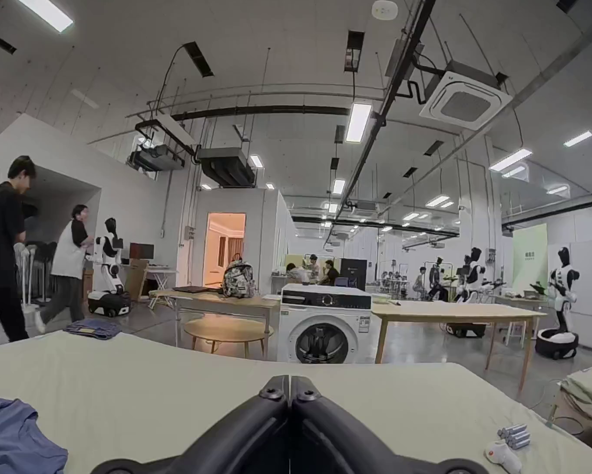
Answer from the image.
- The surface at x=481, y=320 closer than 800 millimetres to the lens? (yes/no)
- no
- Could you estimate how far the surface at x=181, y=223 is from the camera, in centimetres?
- 607.0 centimetres
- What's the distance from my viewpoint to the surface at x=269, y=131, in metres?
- 7.529 metres
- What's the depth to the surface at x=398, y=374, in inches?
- 34.5 inches
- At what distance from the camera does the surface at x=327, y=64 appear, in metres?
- 4.544 metres
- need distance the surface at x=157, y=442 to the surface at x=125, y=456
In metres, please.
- 0.092 metres
